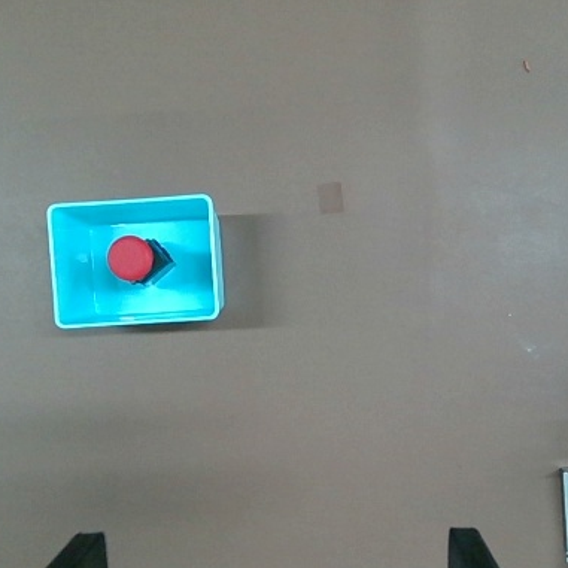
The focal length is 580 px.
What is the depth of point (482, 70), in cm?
55.9
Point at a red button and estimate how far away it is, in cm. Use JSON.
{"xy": [128, 255], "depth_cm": 48.2}
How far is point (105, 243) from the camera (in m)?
0.566
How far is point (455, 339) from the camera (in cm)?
57.1
